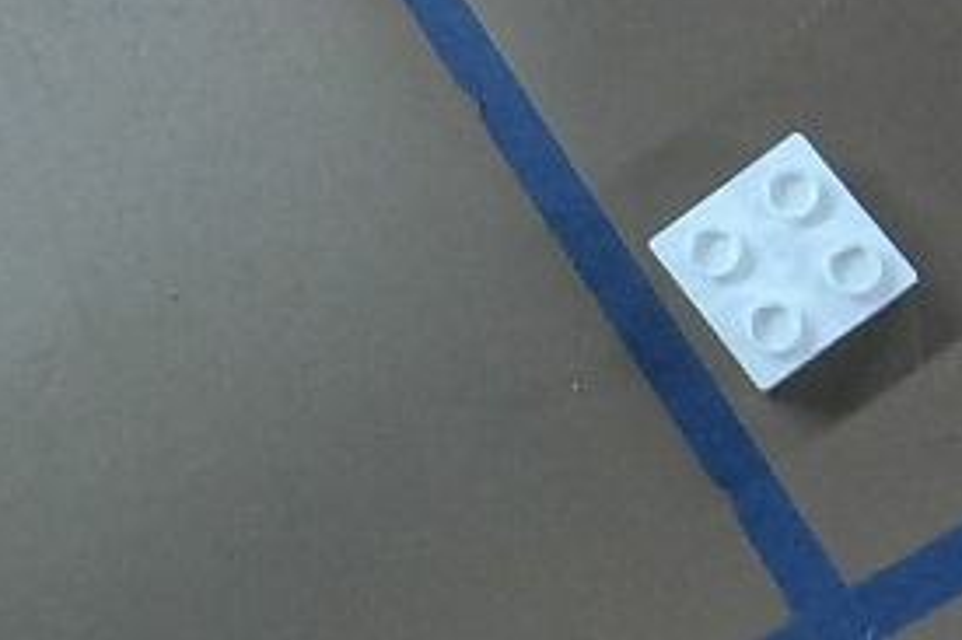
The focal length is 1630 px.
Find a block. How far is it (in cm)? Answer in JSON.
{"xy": [781, 253], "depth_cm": 27.3}
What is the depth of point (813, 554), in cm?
28.5
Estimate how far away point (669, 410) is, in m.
0.294
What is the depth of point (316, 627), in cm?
30.6
